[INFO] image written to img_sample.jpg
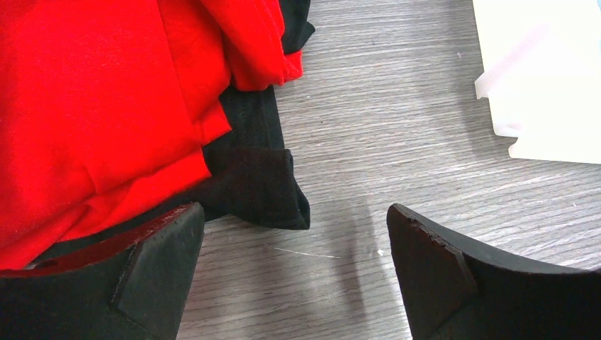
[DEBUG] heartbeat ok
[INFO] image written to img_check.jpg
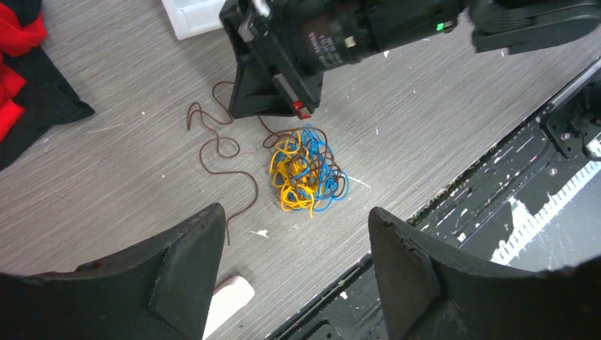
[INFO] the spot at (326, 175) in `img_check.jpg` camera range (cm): 36.6
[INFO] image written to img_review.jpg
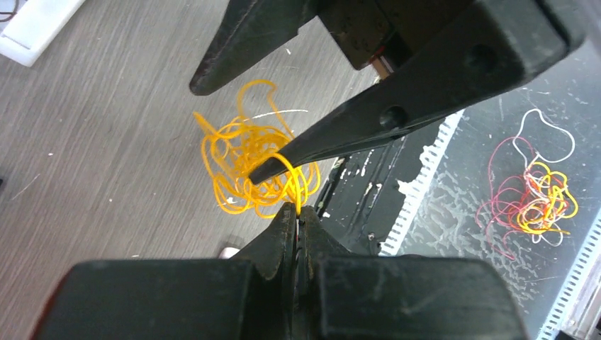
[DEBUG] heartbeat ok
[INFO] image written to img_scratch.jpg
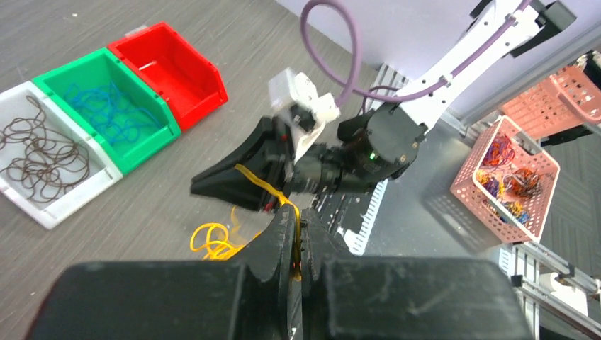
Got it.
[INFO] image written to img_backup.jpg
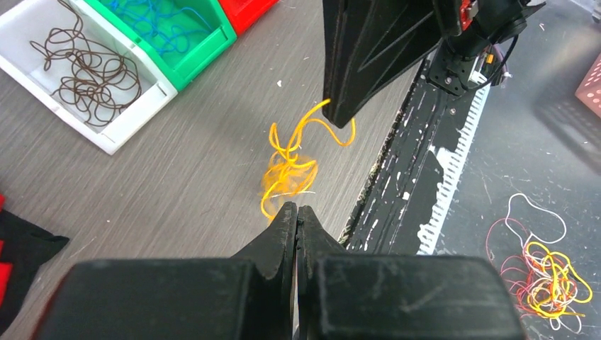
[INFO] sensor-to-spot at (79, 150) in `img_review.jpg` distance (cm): 32.0
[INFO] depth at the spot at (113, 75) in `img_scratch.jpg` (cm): 53.2
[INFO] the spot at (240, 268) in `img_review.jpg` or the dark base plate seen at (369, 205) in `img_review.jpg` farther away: dark base plate seen at (369, 205) in `img_review.jpg`
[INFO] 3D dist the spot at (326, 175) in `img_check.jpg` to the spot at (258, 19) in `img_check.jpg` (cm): 20.9
